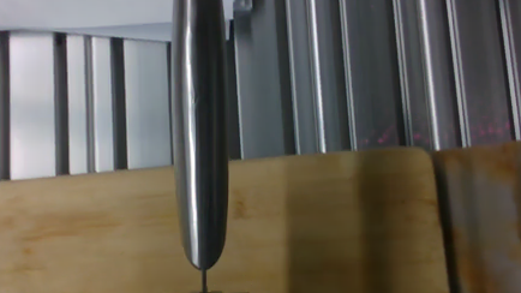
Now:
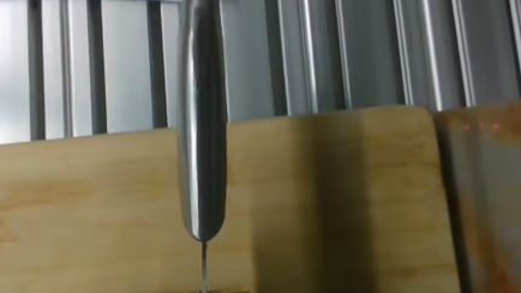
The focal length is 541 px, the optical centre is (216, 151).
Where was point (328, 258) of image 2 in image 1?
[334, 288]
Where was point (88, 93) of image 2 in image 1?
[109, 128]
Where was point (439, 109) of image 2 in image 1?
[437, 149]
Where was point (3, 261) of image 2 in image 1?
[31, 288]
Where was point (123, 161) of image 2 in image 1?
[144, 195]
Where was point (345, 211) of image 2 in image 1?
[349, 245]
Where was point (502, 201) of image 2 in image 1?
[492, 235]
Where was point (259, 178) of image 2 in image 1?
[271, 213]
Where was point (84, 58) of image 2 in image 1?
[106, 95]
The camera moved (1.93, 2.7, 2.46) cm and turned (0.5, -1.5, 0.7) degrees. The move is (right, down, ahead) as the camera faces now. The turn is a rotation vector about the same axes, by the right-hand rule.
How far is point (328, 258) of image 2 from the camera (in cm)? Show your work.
In image 1: (334, 288)
Lens distortion: small
Without the rotation = (334, 288) rotated by (-0.5, 1.5, -0.7) degrees = (351, 292)
Shift in y = 292 - 258 = 34 px
Pixels from centre = 292 - 151 = 141 px
Depth = (focal length · move down - pixels from centre · move ahead) / shift = (541 · 2.7 - 141 · 2.46) / 34 = (1460.7 - 346.86) / 34 = 1113.84 / 34 = 32.8 cm
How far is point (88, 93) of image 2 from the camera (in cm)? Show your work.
In image 1: (109, 128)
Lens distortion: small
Without the rotation = (109, 128) rotated by (-0.5, 1.5, -0.7) degrees = (123, 134)
Shift in y = 134 - 93 = 41 px
Pixels from centre = 134 - 151 = -17 px
Depth = (focal length · move down - pixels from centre · move ahead) / shift = (541 · 2.7 - (-17) · 2.46) / 41 = (1460.7 - (-41.82)) / 41 = 1502.52 / 41 = 36.6 cm
